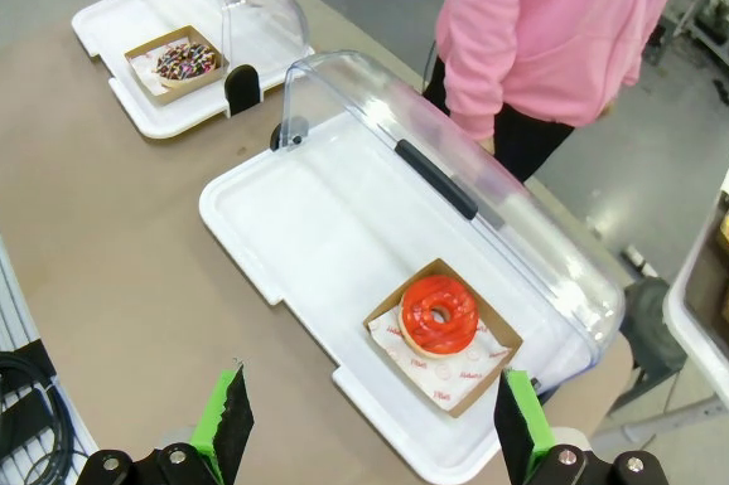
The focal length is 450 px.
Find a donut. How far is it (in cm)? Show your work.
Pixel: (437, 314)
Endpoints: (438, 276), (438, 357)
Size in the image = 357 - 276 = 81 px
Physical size ≈ 9.2 cm
Depth = focal length · physical size / size in the image = 450 · 9.2 / 81 = 51.1 cm
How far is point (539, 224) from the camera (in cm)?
38.5
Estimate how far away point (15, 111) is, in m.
0.58
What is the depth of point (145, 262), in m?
0.51
